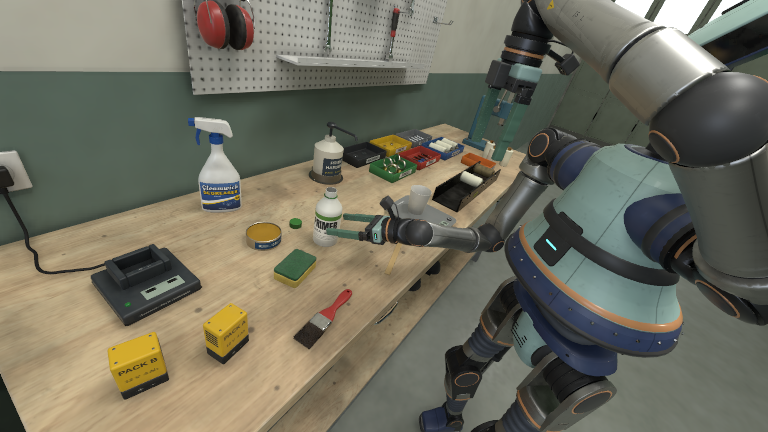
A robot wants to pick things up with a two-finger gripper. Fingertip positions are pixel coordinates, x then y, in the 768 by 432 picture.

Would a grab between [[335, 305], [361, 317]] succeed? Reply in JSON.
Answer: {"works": false, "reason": "finger_hits_object"}

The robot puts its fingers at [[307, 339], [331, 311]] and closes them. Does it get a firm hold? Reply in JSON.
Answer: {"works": false, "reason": "too_narrow"}

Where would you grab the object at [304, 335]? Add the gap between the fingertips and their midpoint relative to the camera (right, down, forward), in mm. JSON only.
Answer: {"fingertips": [[317, 310], [338, 322]], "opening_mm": 57, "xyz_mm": [-123, 221, 685]}

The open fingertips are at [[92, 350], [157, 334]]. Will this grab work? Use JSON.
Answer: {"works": false, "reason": "misses"}

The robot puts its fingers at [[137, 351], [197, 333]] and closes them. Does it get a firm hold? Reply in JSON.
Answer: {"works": false, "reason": "finger_hits_object"}

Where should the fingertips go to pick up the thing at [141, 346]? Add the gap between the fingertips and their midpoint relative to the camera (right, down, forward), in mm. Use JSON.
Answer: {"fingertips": [[103, 371], [170, 352]], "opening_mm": 82, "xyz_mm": [-380, 226, 483]}

